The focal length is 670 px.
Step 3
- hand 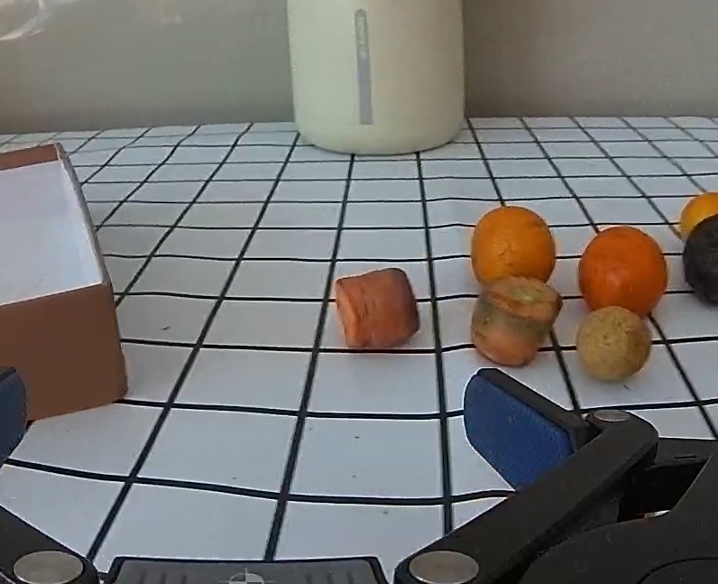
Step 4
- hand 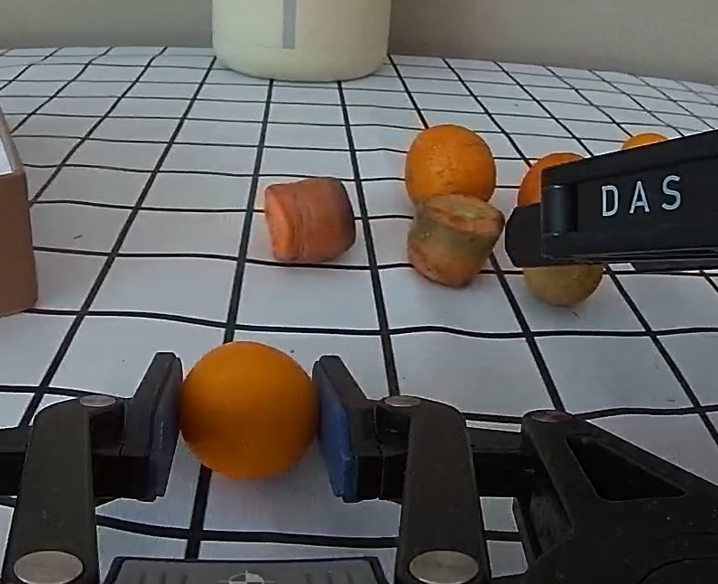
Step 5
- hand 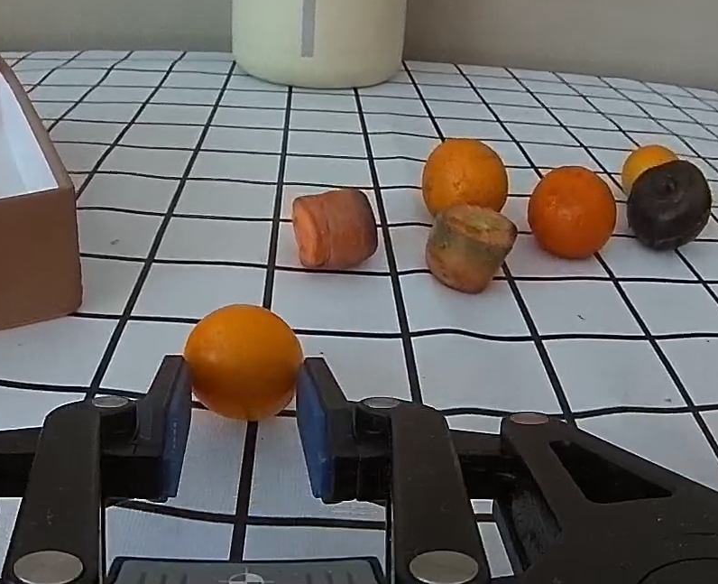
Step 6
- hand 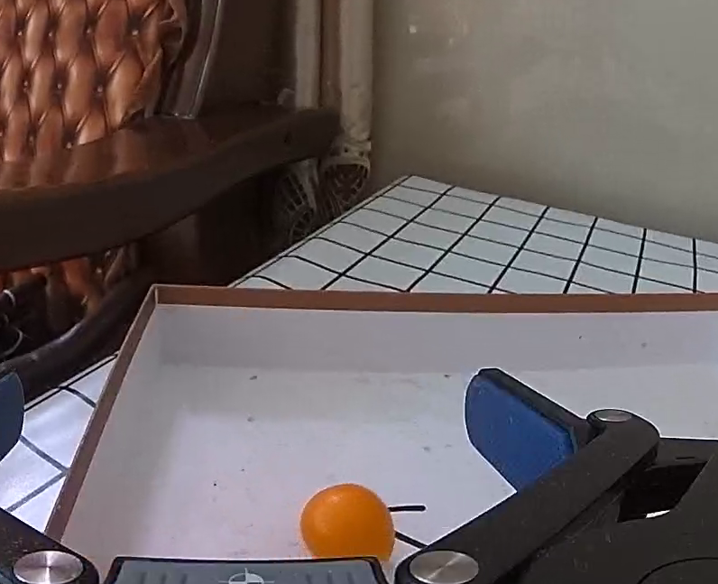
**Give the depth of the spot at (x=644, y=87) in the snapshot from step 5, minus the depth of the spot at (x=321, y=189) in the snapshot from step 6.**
-11.8 cm.

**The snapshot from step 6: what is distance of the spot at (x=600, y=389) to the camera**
33.6 cm.

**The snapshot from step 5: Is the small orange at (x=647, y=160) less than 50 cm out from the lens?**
Yes.

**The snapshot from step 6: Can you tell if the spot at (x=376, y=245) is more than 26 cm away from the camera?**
Yes.

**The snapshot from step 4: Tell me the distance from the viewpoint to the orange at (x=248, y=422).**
12.7 cm.

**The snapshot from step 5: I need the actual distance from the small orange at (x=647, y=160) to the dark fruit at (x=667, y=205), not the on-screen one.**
4.6 cm.

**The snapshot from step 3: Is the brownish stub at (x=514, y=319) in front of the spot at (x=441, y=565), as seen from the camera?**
No.

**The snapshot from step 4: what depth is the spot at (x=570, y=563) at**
6.5 cm.

